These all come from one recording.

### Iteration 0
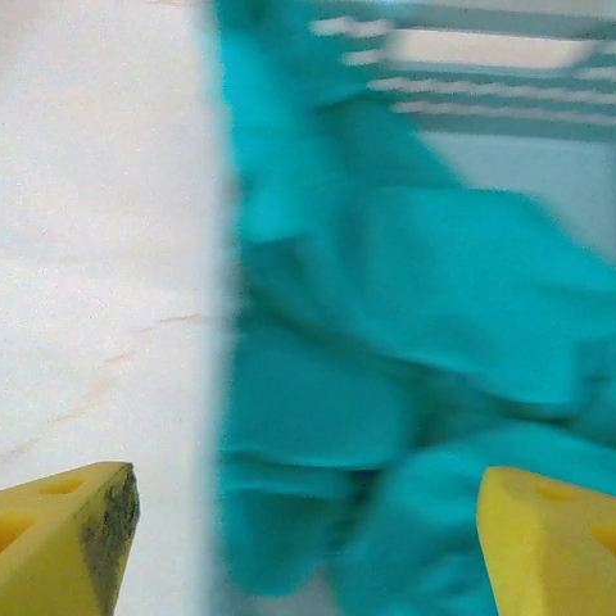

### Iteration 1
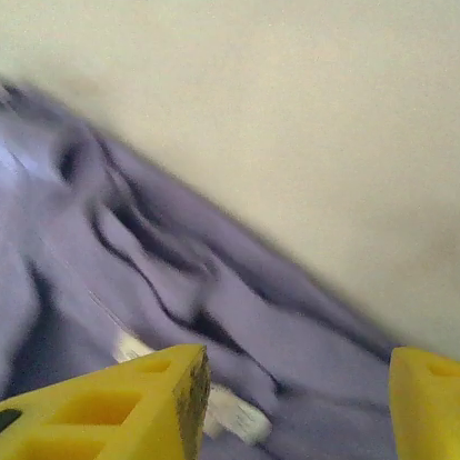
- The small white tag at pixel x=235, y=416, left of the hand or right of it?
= left
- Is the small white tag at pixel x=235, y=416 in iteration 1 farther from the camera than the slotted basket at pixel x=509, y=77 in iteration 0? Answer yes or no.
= No.
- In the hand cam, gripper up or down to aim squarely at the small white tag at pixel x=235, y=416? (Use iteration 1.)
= down
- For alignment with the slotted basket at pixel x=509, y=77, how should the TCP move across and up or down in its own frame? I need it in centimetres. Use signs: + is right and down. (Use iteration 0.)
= [+9.9, -6.3]
